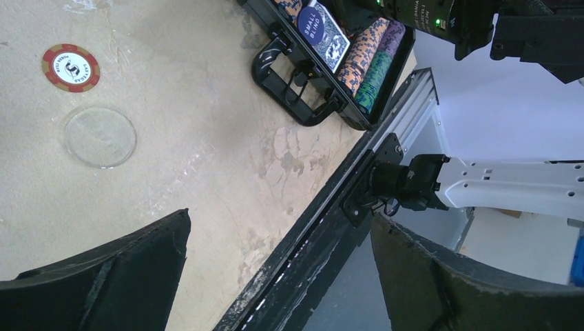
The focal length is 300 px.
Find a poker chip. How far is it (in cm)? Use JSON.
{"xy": [69, 63], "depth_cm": 25.2}
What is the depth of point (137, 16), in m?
0.283
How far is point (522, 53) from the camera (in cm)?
17.8
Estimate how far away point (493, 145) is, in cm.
71.7
